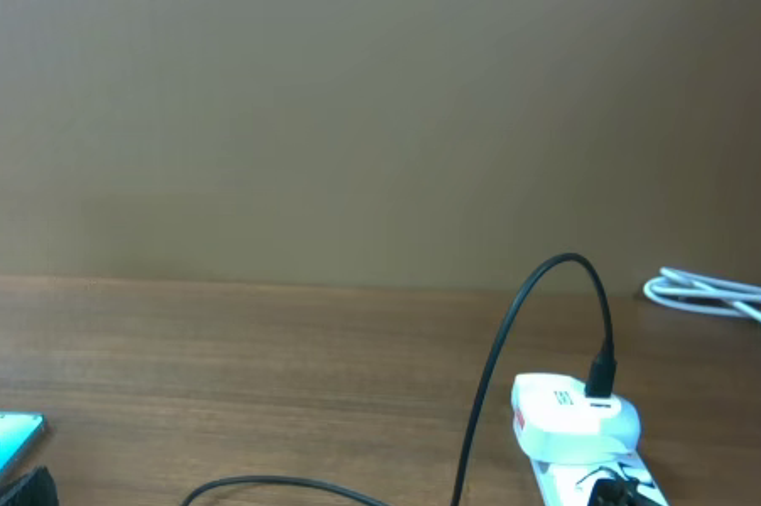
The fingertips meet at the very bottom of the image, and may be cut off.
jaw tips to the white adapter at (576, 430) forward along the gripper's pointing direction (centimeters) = 19.6
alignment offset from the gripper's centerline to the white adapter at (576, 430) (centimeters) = 15.2 to the right / 13.6 down
